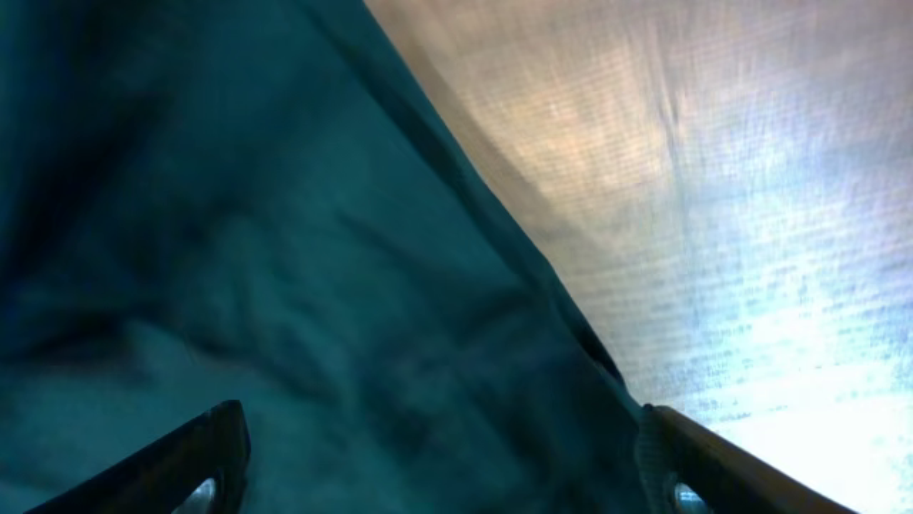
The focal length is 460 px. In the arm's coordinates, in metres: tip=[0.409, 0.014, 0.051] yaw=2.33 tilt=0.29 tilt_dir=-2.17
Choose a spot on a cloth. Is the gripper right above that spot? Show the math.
Cloth: pixel (267, 254)
Going straight down, the gripper lands at: (464, 332)
Gap right in the picture: about -0.069 m
Gap up in the picture: about 0.024 m
Picture right, in the arm's axes = (cos(yaw), sin(yaw)) = (cos(2.33), sin(2.33)) = (-0.688, 0.725)
Picture up, in the arm's axes = (-sin(yaw), cos(yaw)) = (-0.725, -0.688)
Move = gap right * picture right + gap up * picture up = -0.069 * (-0.688, 0.725) + 0.024 * (-0.725, -0.688) = (0.030, -0.067) m
Target = tip + move = (0.409, 0.014) + (0.030, -0.067) = (0.439, -0.053) m
Distance to move = sqrt(0.030^2 + (-0.067)^2) = 0.073 m
Lined up (within 0.02 m)? 0.073 >= 0.02, so no
